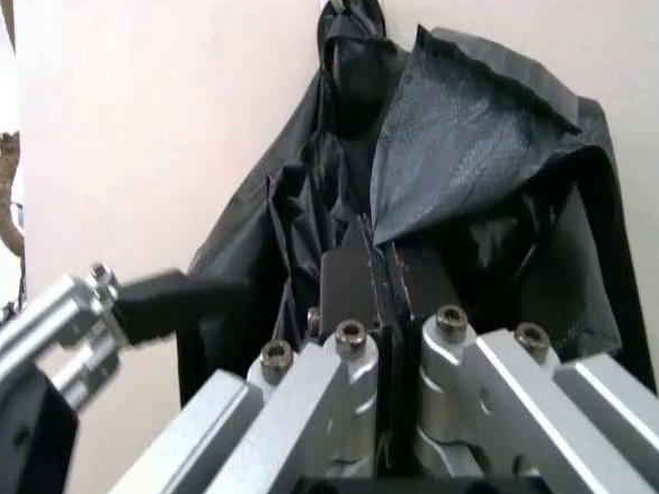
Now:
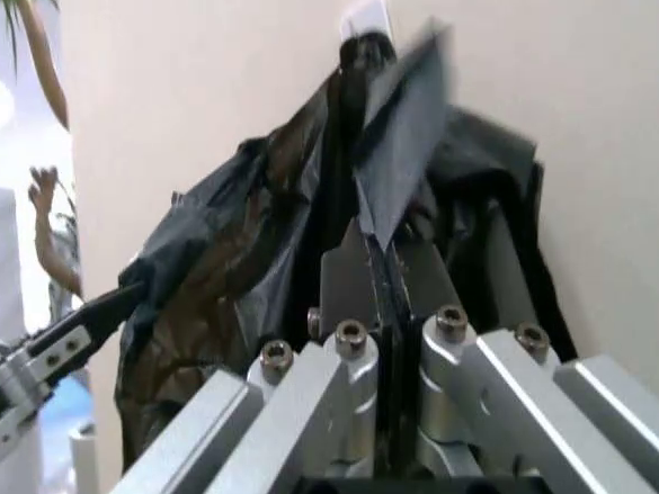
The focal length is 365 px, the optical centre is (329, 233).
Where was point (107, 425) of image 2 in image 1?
hidden
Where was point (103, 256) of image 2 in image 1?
[52, 236]
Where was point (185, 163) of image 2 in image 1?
[144, 135]
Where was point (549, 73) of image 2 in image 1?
[587, 45]
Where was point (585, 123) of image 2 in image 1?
[632, 111]
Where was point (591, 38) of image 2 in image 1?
[647, 1]
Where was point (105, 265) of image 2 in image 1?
[54, 246]
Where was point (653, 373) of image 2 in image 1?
out of view
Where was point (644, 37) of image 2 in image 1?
out of view
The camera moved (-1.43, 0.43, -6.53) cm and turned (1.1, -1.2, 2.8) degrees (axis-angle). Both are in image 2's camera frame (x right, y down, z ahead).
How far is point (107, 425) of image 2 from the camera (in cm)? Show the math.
Match in image 1: hidden, so can't triangulate
Depth by eye ≈ 59.2 cm
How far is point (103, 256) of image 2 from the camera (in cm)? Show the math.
Match in image 1: (52, 236)
Lens distortion: small
Corrected for the turn = (52, 236) rotated by (-1.1, 1.2, -2.8) degrees = (64, 256)
Disparity in x = 64 - 103 = -39 px
Pixels from centre = 64 - 329 = -265 px
Depth = (focal length × move right - pixels from centre × move ahead) / disparity = (365 × (-1.43) - (-265) × (-6.53)) / (-39) = (-521.95 - 1730.45) / (-39) = -2252.4 / (-39) = 57.8 cm
